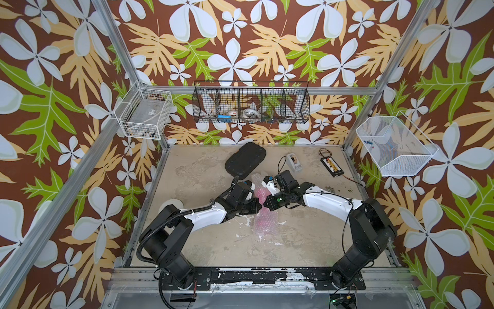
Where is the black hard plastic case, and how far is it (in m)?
(241, 162), 1.104 m
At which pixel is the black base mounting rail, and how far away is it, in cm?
(320, 280), 75.4 cm
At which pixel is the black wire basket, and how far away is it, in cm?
(217, 101), 98.3 cm
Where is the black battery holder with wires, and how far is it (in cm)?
(325, 155), 115.2 cm
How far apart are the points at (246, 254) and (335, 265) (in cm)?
35.2
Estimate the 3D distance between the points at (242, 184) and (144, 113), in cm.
56.5
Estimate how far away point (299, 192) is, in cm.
65.1
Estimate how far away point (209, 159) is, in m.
1.17
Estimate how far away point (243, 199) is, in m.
0.73
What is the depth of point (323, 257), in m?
0.82
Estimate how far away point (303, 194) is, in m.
0.64
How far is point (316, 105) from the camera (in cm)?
104.8
